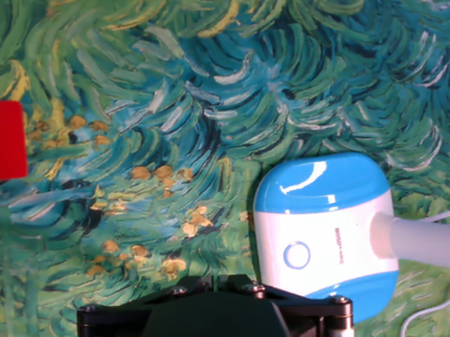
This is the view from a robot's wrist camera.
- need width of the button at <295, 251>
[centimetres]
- ~2.5 centimetres
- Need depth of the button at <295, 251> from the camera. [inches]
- ~15.7 inches
